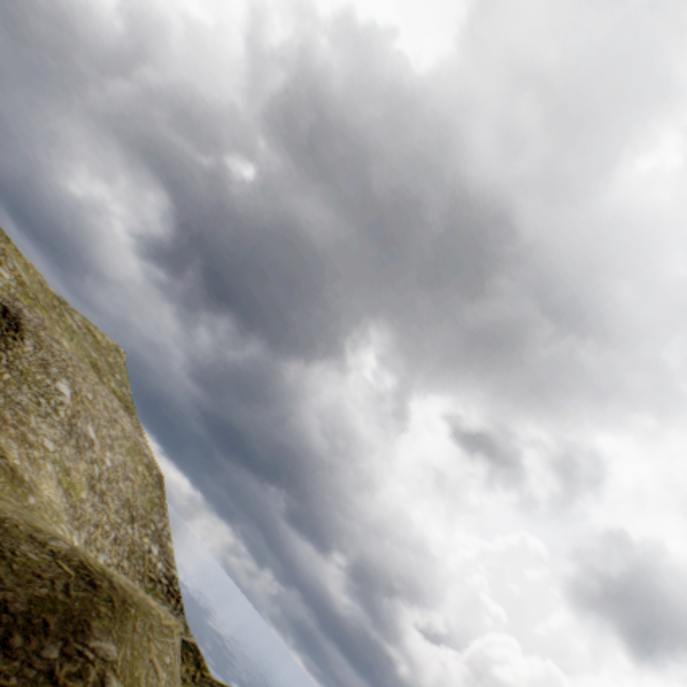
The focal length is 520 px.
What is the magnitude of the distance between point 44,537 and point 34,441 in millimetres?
15594

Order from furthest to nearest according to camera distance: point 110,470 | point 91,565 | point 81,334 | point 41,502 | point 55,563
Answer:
point 81,334, point 110,470, point 41,502, point 91,565, point 55,563

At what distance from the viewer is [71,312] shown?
7801cm

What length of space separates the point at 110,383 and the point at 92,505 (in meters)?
28.9

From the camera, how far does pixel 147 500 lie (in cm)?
5615

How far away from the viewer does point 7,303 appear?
4973 cm

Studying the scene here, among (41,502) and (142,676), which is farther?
(41,502)

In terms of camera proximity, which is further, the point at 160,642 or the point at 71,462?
the point at 71,462

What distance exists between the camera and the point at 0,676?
1747 centimetres

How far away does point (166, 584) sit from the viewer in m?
49.5

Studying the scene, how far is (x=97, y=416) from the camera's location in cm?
5220

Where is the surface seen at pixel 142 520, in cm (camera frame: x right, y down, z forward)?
(-1964, 1796, 5236)

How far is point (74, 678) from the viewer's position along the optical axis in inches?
745

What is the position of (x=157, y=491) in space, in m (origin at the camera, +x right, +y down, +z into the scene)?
(-20.64, 17.12, 59.57)

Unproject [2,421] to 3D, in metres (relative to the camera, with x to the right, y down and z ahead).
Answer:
(-21.61, 5.43, 35.79)

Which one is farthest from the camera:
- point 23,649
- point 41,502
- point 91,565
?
point 41,502

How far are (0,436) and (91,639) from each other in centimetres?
1838

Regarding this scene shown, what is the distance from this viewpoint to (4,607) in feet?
64.1

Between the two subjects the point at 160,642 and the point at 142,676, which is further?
the point at 160,642

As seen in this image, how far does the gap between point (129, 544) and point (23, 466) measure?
17.3 m

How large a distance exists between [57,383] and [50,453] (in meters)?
9.20

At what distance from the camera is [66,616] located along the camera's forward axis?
67.6 ft

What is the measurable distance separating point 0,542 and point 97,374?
4748 cm
